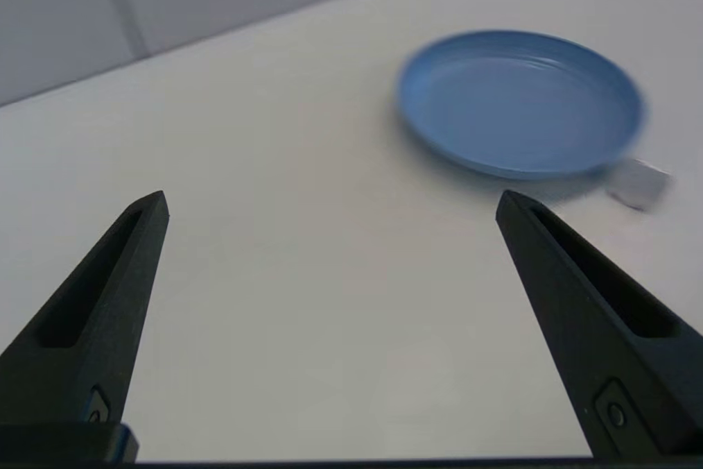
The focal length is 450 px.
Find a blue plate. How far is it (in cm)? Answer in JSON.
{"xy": [518, 102], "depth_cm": 40.6}
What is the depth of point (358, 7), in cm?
55.7
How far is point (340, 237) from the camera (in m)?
0.336
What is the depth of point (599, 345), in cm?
8.0
